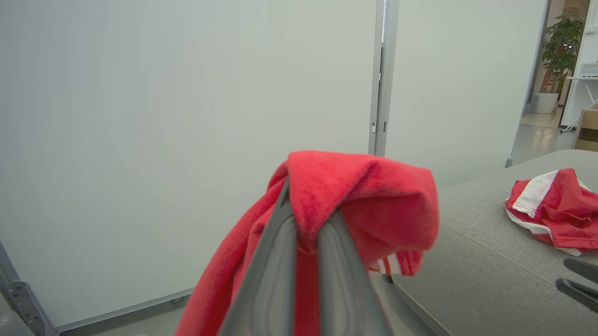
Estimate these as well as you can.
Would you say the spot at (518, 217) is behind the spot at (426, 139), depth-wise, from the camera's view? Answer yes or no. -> no
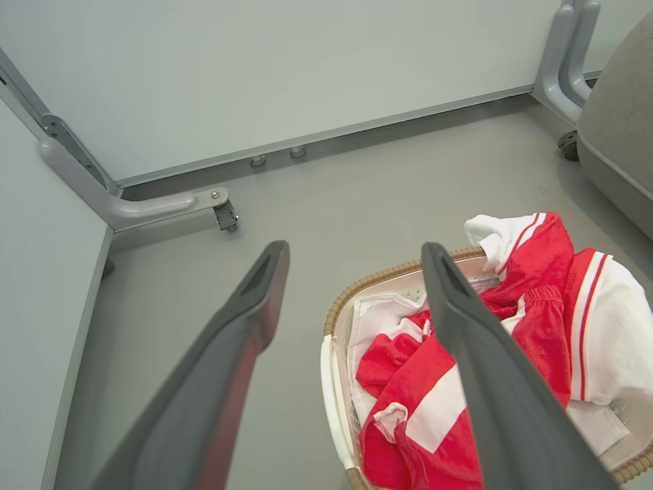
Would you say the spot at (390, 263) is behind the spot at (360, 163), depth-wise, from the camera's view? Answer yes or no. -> no
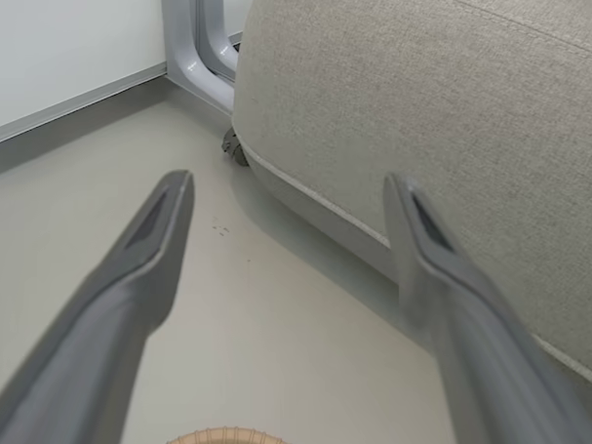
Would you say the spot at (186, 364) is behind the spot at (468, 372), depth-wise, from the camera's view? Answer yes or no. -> yes
